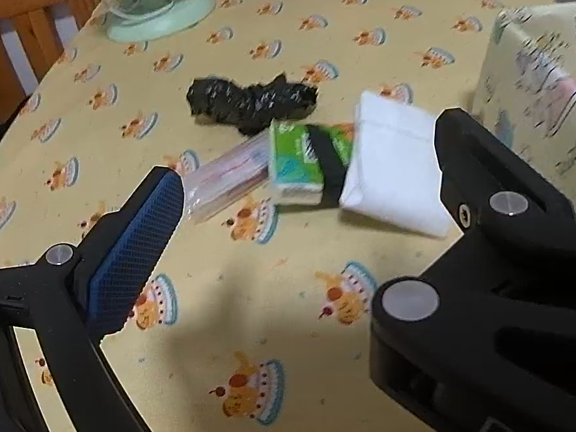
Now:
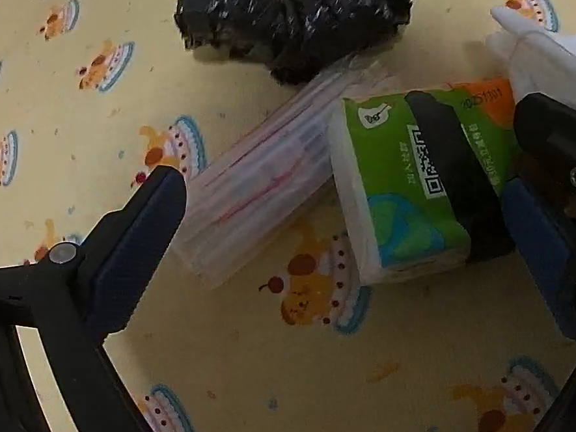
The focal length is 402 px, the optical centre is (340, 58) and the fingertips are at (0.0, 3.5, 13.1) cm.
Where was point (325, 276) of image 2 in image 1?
[255, 218]
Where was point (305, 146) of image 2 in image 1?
[252, 156]
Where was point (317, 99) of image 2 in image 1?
[260, 139]
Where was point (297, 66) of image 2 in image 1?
[251, 126]
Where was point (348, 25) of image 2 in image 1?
[278, 104]
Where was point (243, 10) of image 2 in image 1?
[224, 94]
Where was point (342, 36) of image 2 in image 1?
[275, 110]
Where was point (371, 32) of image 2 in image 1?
[291, 108]
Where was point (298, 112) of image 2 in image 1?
[249, 144]
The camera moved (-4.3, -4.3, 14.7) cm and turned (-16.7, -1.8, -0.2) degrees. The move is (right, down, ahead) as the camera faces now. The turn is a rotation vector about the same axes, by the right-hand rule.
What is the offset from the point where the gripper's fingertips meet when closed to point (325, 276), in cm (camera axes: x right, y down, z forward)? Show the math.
Same point in image 1: (255, 218)
Lens distortion: large, but it has little effect on this depth
Without the rotation = (255, 218) rotated by (16.7, 1.8, 0.2) degrees = (273, 92)
Disparity in y = 92 − 276 = -184 px
Pixels from centre = 92 − 58 = 34 px
Depth = (focal length × move down − pixels from centre × move ahead) ÷ disparity = (402 × (-4.3) − 34 × 14.7) ÷ (-184) = (-1728.6 − 499.8) ÷ (-184) = -2228.4 ÷ (-184) = 12.1 cm
Right of the camera ≈ -0.5 cm
Down from the camera ≈ 7.3 cm
Offset = (right, down, depth) − fingertips = (-0.5, 7.3, 12.1) − (0.0, 3.5, 13.1) = (-0.5, 3.8, -1.0) cm
If I closed now, would that point be between the fingertips? no
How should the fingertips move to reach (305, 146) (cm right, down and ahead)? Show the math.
Same point in image 1: (252, 156)
Lens distortion: small
Without the rotation = (252, 156) rotated by (16.7, 1.8, 0.2) degrees = (267, 36)
Disparity in y = 36 − 146 = -110 px
Pixels from centre = 36 − 58 = -22 px
Depth = (focal length × move down − pixels from centre × move ahead) ÷ disparity = (402 × (-4.3) − (-22) × 14.7) ÷ (-110) = (-1728.6 − (-323.4)) ÷ (-110) = -1405.2 ÷ (-110) = 12.8 cm
Right of the camera = (x − centre x) × depth ÷ focal length = (305 − 340) × 12.8 ÷ 402 = -1.1 cm
Down from the camera = (y − centre y) × depth ÷ focal length = (146 − 58) × 12.8 ÷ 402 = 2.8 cm
Offset = (right, down, depth) − fingertips = (-1.1, 2.8, 12.8) − (0.0, 3.5, 13.1) = (-1.1, -0.7, -0.3) cm
If I closed now, would that point be between the fingertips? yes
